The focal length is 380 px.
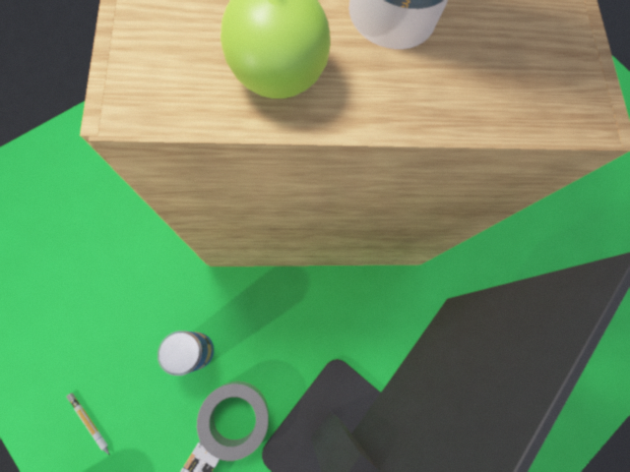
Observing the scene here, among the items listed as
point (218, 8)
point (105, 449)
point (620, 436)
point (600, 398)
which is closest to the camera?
point (218, 8)

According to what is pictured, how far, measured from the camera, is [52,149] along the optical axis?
775mm

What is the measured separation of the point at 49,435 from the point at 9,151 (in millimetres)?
544

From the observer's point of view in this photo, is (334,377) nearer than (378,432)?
No

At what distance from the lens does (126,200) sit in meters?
0.760

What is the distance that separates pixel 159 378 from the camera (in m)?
0.680

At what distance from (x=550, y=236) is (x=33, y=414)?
1040mm

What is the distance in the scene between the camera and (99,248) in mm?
731

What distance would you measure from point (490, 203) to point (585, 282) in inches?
4.95

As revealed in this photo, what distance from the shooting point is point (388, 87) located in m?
0.307

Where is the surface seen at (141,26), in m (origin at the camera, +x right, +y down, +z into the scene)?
(-0.137, -0.166, 0.302)

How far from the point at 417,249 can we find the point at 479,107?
1.166ft

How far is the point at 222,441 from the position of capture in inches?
25.21

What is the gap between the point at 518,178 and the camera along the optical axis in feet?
1.181

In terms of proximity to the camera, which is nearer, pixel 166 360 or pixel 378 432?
pixel 378 432

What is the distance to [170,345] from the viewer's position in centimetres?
58.2

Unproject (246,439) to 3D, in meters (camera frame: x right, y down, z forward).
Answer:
(-0.114, 0.339, 0.639)

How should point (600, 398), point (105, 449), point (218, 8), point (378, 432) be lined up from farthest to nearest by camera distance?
point (600, 398), point (105, 449), point (378, 432), point (218, 8)

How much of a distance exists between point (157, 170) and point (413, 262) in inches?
21.46

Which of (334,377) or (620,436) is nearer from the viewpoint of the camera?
(334,377)

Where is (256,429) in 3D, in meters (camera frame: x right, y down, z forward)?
(-0.096, 0.318, 0.629)

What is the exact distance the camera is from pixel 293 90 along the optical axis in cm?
26.6

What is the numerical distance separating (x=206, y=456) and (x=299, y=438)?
15.7 cm
